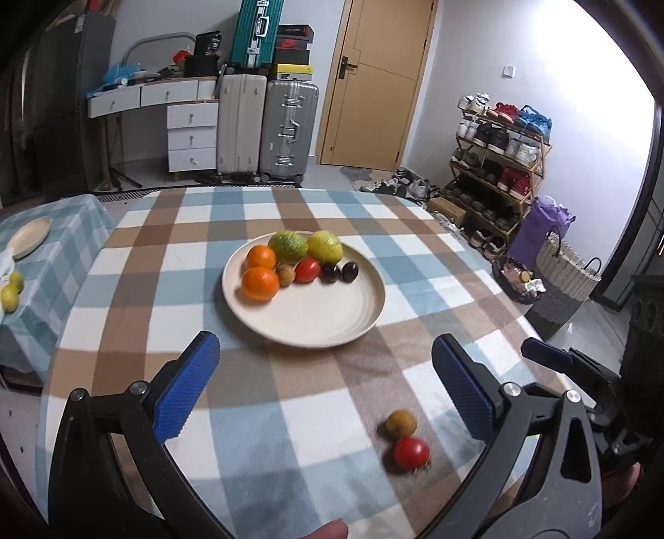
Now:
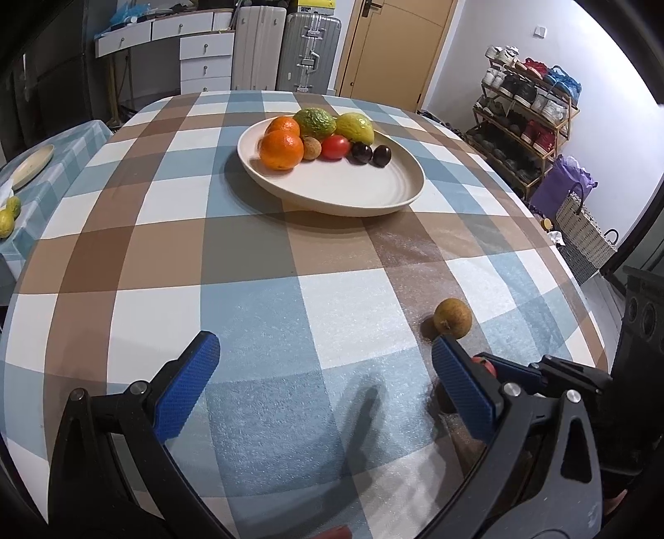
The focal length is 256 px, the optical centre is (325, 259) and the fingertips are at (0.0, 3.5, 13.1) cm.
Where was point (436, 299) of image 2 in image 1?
[390, 408]
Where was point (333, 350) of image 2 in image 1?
[308, 454]
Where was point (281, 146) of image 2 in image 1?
[259, 284]
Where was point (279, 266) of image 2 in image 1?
[265, 394]
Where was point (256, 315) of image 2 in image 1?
[250, 432]
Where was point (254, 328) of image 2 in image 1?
[249, 442]
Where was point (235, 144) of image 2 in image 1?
[221, 268]
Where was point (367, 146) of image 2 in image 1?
[336, 266]
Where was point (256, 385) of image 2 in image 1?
[254, 479]
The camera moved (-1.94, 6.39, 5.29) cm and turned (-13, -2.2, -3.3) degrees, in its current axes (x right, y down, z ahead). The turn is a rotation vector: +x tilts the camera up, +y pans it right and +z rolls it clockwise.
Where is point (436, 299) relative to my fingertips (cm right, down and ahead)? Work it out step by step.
In image 1: (390, 408)
Lens distortion: significant, but it mostly cancels in the depth
Without the rotation = (390, 408) rotated by (13, 2.2, 3.3) degrees = (387, 343)
Shift in x = 387 − 436 = -49 px
Pixels from centre = 387 − 325 = 62 px
Depth = (focal length × move right − pixels from centre × move ahead) / shift = (256 × (-1.94) − 62 × 5.29) / (-49) = (-496.64 − 327.98) / (-49) = -824.62 / (-49) = 16.8 cm
Right of the camera ≈ 7.9 cm
Down from the camera ≈ 2.9 cm
From the fingertips = (right, down, depth) − fingertips = (7.9, 2.9, 16.8) − (0.0, 3.5, 13.1) = (7.9, -0.6, 3.7) cm
Between the fingers? no
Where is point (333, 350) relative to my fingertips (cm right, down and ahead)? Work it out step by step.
In image 1: (308, 454)
Lens distortion: too large to triangulate
Estimated depth ≈ 13.9 cm
Right of the camera ≈ 0.4 cm
Down from the camera ≈ 5.2 cm
From the fingertips = (right, down, depth) − fingertips = (0.4, 5.2, 13.9) − (0.0, 3.5, 13.1) = (0.4, 1.7, 0.8) cm
Between the fingers? no
